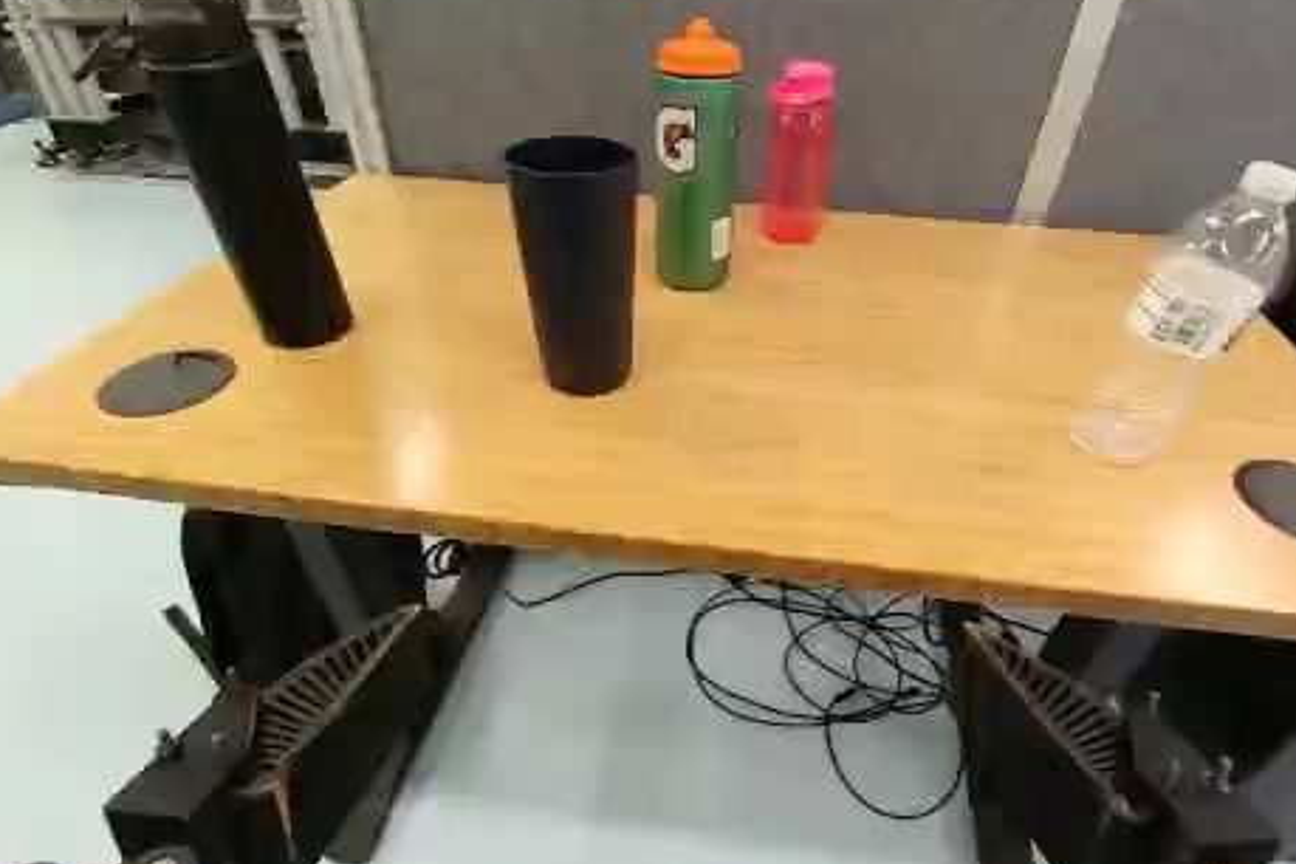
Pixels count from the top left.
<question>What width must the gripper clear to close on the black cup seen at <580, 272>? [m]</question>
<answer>Approximately 0.078 metres</answer>
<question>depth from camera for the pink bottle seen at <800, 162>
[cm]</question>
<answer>Approximately 71.1 centimetres</answer>
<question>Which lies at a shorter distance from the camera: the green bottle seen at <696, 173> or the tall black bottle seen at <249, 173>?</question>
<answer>The tall black bottle</answer>
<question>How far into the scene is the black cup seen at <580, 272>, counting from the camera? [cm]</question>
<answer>Approximately 45.8 centimetres</answer>
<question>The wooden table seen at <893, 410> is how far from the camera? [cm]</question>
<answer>Approximately 53.0 centimetres</answer>
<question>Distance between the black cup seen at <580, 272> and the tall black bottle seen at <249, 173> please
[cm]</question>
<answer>Approximately 25.5 centimetres</answer>
